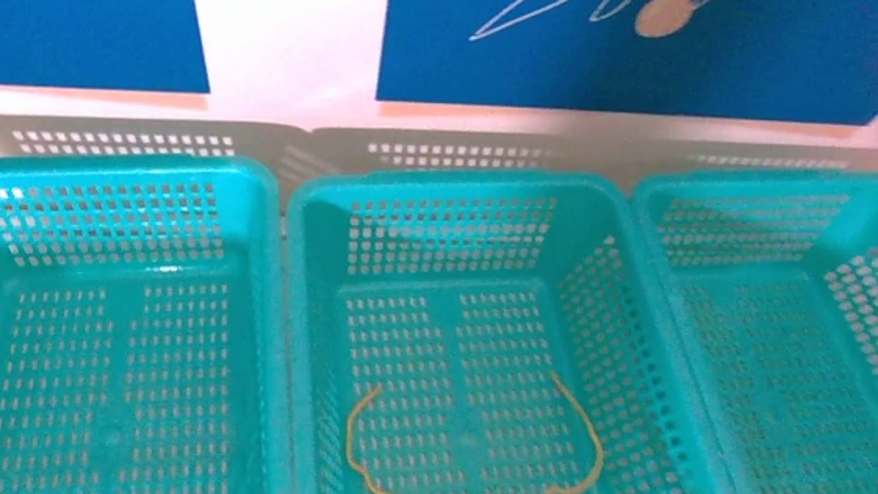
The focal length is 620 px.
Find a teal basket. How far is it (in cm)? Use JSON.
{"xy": [445, 286], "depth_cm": 53.9}
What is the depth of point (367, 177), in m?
0.462
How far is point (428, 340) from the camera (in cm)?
51.4
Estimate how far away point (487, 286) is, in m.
0.544
